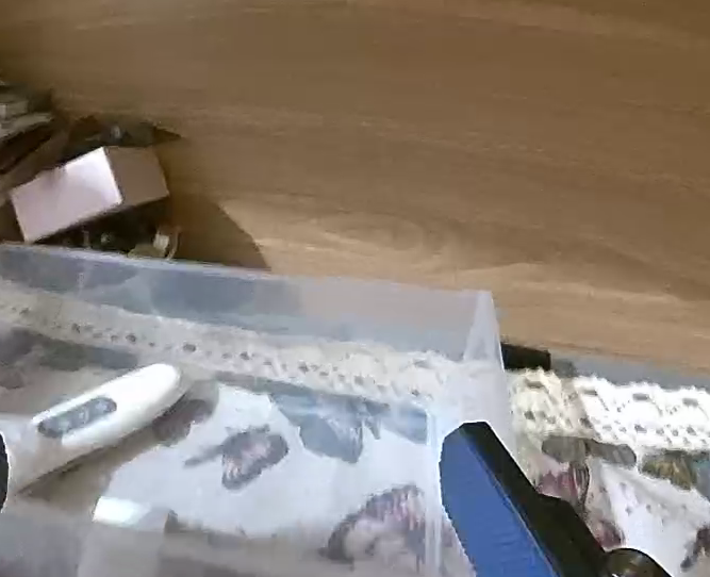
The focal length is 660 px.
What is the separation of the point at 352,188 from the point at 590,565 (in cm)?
33.2

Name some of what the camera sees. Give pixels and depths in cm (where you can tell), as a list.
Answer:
- clear plastic bin (292, 306)
- white thermometer (89, 417): 28.6 cm

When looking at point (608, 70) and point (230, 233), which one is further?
point (230, 233)

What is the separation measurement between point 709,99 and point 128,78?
1.144 ft

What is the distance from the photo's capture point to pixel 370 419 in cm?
33.7

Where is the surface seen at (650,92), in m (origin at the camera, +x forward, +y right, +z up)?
(0.330, 0.170, 0.105)

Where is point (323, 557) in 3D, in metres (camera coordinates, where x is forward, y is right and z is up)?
(0.263, -0.010, -0.114)

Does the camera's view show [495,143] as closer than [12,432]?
No

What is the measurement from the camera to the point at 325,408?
0.341 m

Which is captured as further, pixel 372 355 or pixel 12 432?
pixel 372 355

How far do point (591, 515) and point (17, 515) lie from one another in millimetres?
251

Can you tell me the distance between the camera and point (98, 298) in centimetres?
33.4

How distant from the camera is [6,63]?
380 mm

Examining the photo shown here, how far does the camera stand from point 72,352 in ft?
1.136

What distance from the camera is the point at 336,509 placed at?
0.286 metres

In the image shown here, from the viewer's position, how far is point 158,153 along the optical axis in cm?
40.0

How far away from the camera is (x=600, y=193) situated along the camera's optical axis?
0.367 meters

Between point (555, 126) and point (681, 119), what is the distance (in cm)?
7.7
